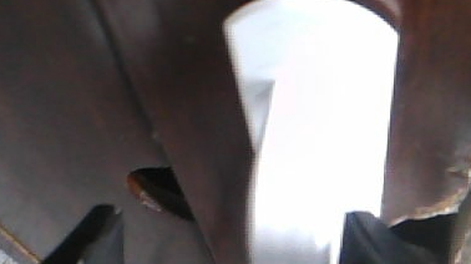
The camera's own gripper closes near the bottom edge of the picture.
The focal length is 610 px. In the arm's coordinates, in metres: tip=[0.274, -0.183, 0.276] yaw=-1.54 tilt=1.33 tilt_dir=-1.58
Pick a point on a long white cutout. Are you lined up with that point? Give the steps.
Long white cutout: pixel (312, 54)
Going straight down, the gripper lands at: (234, 254)
Offset right in the picture ~ 0.014 m
Offset up in the picture ~ 0.037 m
Picture right, in the arm's axes = (cos(yaw), sin(yaw)) = (cos(-1.54), sin(-1.54)) = (0.031, -1.000)
Picture up, in the arm's axes = (-sin(yaw), cos(yaw)) = (1.000, 0.031)
Move = offset right * picture right + offset up * picture up = 0.014 * (0.031, -1.000) + 0.037 * (1.000, 0.031) = (0.037, -0.013) m
Target = tip + move = (0.274, -0.183) + (0.037, -0.013) = (0.311, -0.196) m
Distance to move = sqrt(0.037**2 + (-0.013)**2) = 0.039 m
Lined up (within 0.02 m)? 0.039 >= 0.02, so no
